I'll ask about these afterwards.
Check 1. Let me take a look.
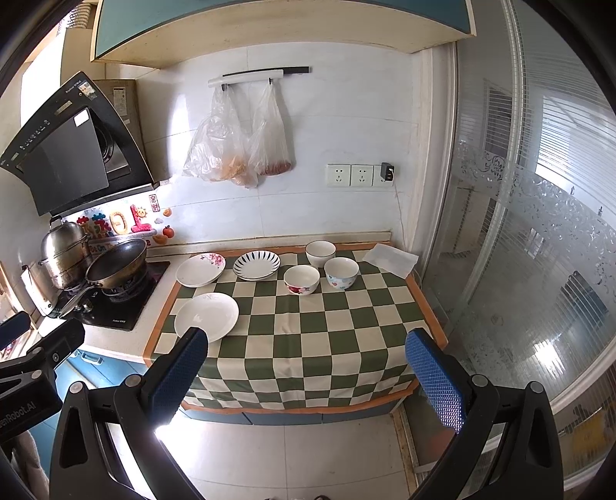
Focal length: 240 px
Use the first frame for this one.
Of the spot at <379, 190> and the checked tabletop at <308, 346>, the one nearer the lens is the checked tabletop at <308, 346>.
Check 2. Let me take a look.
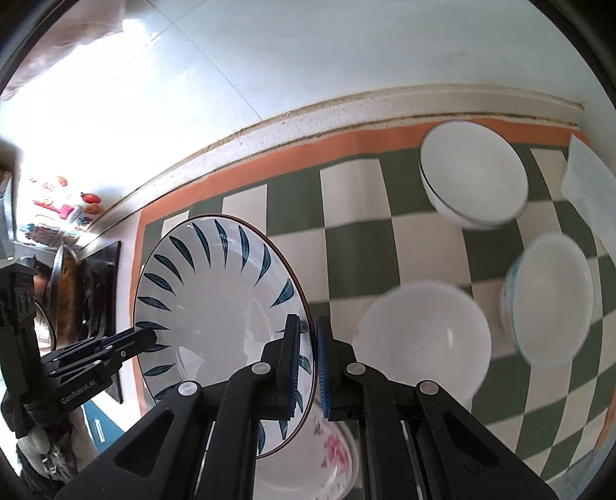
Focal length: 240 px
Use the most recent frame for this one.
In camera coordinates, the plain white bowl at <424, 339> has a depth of nineteen centimetres.
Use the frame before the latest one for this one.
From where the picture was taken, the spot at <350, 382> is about sixty-one centimetres away.
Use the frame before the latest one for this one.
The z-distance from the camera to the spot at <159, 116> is sixty-three centimetres.
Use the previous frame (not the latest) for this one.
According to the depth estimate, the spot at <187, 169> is sixty-seven centimetres from the camera.
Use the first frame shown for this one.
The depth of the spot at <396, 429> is ninety-five centimetres.
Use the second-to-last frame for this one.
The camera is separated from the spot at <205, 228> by ninety-four centimetres.
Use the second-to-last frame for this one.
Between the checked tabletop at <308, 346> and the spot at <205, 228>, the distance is sixty-six centimetres.
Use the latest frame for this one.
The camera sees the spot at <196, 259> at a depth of fifteen centimetres.
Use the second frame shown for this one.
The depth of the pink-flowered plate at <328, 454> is eighteen centimetres.
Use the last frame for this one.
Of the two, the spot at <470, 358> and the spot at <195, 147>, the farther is the spot at <195, 147>.
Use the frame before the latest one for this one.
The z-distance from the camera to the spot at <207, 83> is fifty-nine centimetres.
